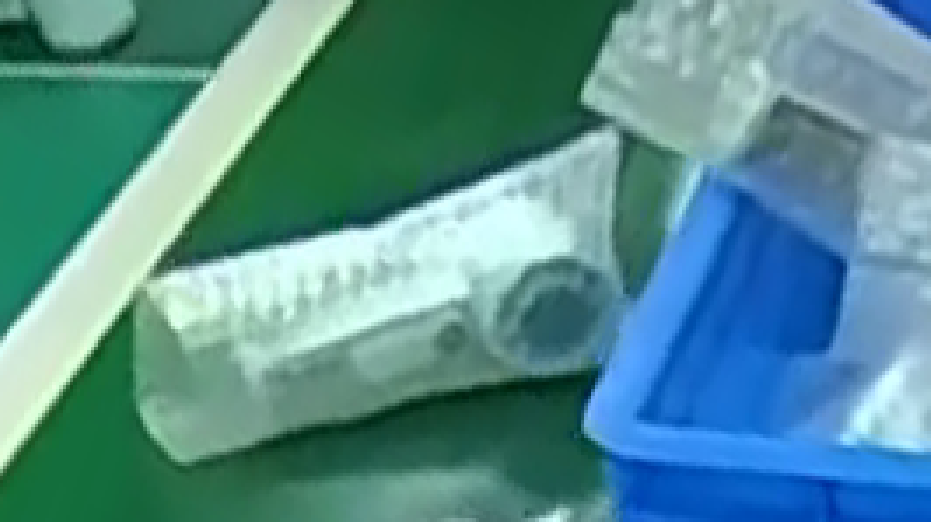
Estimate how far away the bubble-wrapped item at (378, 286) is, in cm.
105.3
